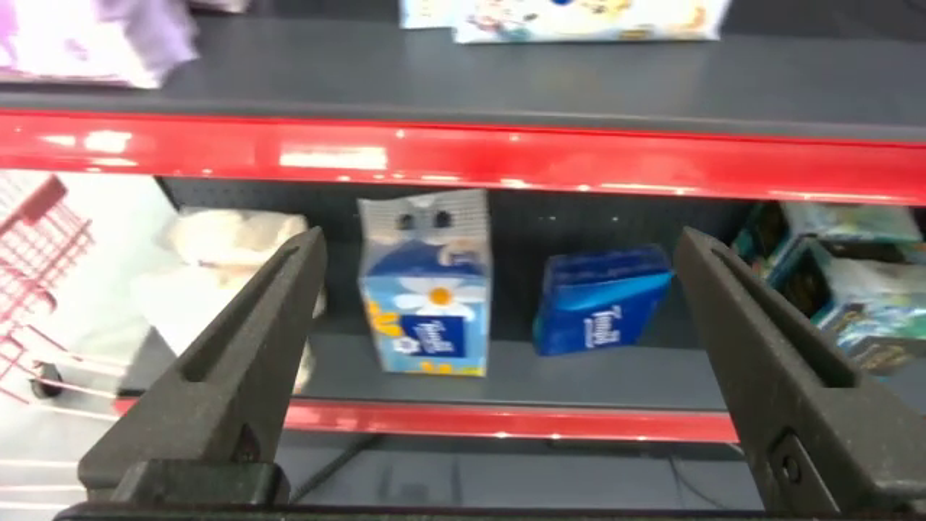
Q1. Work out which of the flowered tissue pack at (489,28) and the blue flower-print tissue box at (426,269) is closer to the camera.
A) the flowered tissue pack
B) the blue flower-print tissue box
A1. A

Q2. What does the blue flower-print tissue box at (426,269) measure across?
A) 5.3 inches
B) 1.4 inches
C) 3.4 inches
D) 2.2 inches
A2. A

